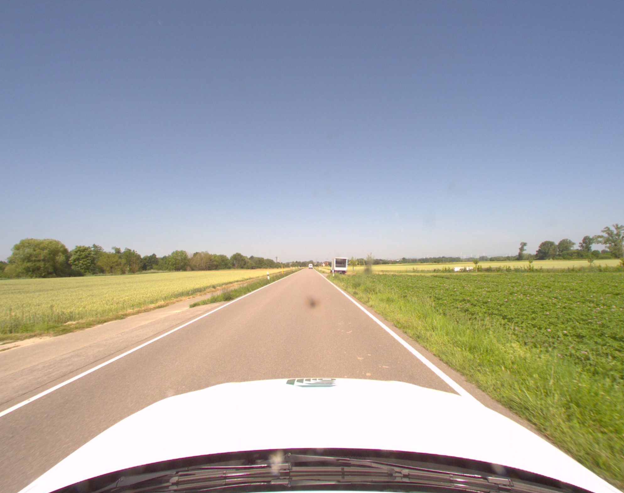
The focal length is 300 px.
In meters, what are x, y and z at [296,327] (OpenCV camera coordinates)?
(-0.39, 1.92, 7.17)

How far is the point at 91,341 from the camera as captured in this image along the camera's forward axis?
7886 mm

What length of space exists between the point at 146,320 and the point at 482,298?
43.7ft

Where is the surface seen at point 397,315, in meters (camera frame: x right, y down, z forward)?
(2.15, 1.74, 7.68)

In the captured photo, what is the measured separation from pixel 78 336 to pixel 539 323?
41.3 feet

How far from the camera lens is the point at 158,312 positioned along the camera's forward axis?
43.4ft

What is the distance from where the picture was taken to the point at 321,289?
59.4 feet

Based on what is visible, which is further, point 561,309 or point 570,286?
point 570,286

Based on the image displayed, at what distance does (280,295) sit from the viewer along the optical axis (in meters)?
15.7

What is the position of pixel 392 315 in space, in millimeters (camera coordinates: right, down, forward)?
(2200, 1877, 8287)

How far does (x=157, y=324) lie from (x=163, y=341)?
330 cm

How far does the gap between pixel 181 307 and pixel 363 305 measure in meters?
9.16

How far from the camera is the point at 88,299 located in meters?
18.4

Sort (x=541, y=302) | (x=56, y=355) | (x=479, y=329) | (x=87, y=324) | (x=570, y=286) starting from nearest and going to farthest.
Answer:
1. (x=479, y=329)
2. (x=56, y=355)
3. (x=87, y=324)
4. (x=541, y=302)
5. (x=570, y=286)

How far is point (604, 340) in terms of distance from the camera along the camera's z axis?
19.5ft

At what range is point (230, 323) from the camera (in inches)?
319

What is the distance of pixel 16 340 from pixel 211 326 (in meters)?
6.27

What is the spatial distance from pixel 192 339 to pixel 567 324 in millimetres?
9086

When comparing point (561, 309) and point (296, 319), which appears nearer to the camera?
point (296, 319)

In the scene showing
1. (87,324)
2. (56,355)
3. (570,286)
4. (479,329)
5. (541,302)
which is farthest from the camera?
(570,286)

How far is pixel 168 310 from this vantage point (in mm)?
13955

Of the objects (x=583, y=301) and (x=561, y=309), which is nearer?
(x=561, y=309)

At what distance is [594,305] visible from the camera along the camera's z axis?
10.9 metres
